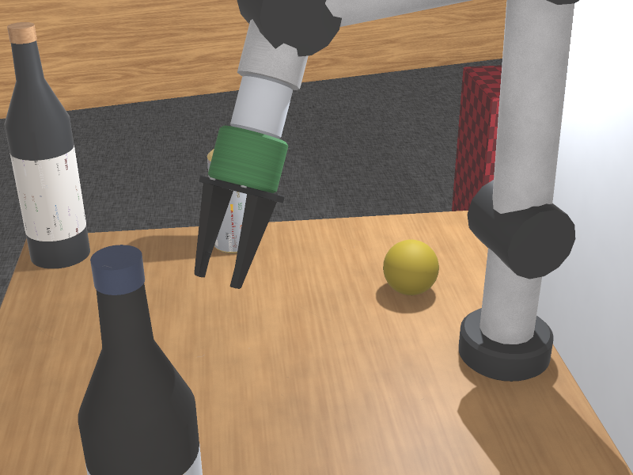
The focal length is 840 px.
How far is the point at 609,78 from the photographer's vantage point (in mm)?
893

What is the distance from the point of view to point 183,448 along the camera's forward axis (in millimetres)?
542

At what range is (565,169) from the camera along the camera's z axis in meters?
1.02

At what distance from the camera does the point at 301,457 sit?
30.44 inches

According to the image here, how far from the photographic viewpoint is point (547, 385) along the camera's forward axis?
86.4cm

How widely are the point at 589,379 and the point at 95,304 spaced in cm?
59.2

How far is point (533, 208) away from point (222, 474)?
376 mm

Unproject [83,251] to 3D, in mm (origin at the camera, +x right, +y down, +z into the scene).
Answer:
(-301, 18, 1087)

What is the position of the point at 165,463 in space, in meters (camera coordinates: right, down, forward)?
(-0.096, 0.144, 0.534)

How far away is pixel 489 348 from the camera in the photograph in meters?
0.86

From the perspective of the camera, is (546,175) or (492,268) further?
(492,268)

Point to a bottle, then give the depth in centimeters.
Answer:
(134, 383), 51.6 centimeters

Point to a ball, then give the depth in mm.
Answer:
[411, 267], 973 mm

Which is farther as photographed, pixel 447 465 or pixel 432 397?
pixel 432 397

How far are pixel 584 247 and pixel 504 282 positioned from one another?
19.7 centimetres

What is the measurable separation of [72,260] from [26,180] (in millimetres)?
121

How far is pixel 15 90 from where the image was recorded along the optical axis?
984mm

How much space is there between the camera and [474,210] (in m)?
0.84
